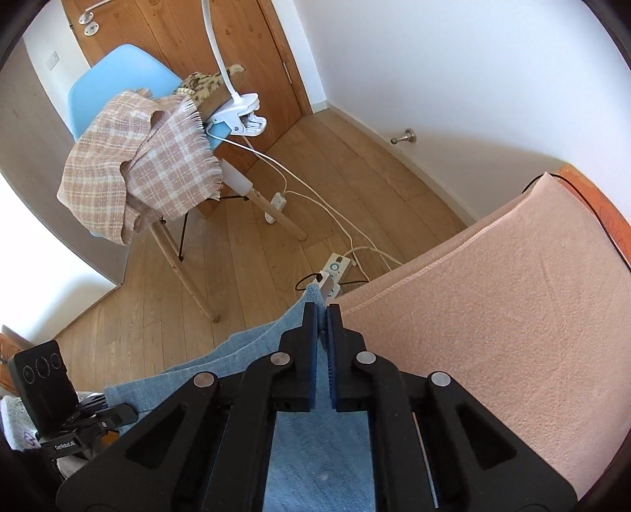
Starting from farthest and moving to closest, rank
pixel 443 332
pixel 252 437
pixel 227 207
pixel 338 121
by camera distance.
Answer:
pixel 338 121
pixel 227 207
pixel 443 332
pixel 252 437

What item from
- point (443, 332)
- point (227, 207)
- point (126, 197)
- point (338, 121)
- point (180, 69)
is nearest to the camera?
point (443, 332)

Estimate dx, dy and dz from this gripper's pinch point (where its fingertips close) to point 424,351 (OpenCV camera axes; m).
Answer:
(0.079, 0.040, 0.029)

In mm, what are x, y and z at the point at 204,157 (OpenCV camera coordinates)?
(-181, -148, 343)

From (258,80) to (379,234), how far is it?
2.986ft

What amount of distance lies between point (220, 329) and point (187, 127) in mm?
561

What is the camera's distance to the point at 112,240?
10.83 inches

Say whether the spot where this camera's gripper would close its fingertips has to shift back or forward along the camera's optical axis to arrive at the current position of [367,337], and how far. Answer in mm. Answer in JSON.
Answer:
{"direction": "forward", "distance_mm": 45}

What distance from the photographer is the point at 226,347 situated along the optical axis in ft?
0.570

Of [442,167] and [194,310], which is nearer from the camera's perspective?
[442,167]

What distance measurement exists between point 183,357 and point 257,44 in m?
1.308

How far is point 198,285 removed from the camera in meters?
0.776

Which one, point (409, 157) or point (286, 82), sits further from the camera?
point (286, 82)

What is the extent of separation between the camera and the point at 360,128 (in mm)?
1009

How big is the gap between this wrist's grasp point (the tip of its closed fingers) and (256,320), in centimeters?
57.4

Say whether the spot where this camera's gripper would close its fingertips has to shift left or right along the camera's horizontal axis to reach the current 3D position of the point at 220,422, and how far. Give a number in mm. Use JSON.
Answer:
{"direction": "left", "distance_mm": 32}

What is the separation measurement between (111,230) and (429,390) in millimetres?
414

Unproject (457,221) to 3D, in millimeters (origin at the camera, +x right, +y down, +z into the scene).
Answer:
(424, -85, 645)

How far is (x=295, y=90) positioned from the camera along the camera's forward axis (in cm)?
109.7

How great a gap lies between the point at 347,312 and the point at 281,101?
4.031 feet

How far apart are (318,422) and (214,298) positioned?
0.693m

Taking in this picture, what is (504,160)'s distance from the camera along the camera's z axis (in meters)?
0.362

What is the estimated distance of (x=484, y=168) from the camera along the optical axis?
0.438 metres

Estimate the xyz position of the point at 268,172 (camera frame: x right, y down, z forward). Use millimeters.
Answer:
(-219, -346, 1048)

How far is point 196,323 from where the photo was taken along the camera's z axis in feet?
2.216

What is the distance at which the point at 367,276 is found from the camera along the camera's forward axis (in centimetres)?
63.7
